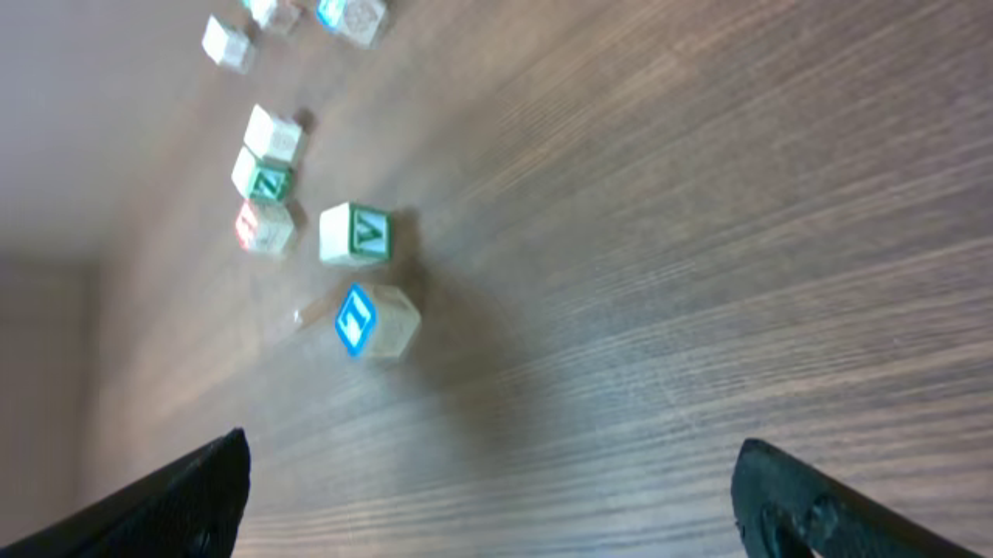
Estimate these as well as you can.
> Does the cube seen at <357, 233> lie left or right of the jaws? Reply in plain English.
Going by the photo, left.
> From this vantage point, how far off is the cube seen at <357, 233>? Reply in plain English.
Looks like 28.5 cm.
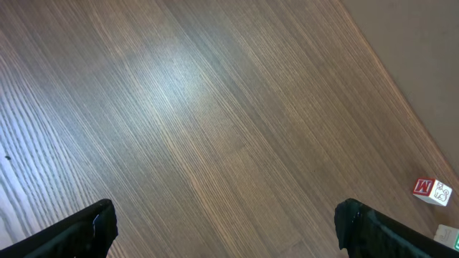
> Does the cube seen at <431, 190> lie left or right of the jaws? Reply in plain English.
Going by the photo, right.
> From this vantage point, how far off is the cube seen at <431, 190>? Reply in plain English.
Looks like 34.8 cm.
